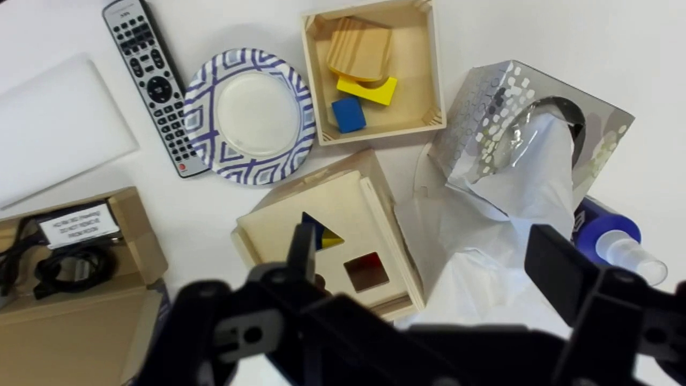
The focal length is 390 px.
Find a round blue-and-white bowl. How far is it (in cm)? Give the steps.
Position in the image: (250, 116)
Edge pixels: (249, 49), (249, 184)
Apparent size = 184 - 49 = 135 px
Real size ≈ 14.7 cm
Depth = focal length × real size / apparent size = 390 × 14.7 / 135 = 42.5 cm
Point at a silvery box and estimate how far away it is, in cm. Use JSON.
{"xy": [501, 101], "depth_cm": 31.1}
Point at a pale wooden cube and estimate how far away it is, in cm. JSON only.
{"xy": [353, 225], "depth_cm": 35.5}
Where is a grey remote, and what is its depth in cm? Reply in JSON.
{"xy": [158, 88], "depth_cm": 44.6}
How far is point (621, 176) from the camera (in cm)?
45.2
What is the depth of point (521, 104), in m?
0.310
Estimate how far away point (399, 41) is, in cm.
42.7
